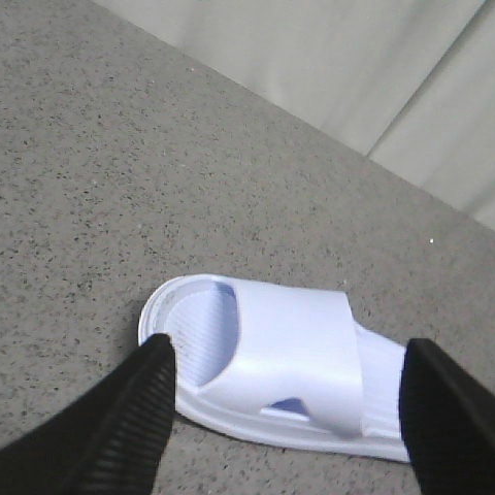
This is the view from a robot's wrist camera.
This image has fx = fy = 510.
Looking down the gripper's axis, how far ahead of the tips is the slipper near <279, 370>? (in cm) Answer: Roughly 14 centimetres.
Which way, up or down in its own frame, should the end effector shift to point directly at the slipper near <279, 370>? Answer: Down.
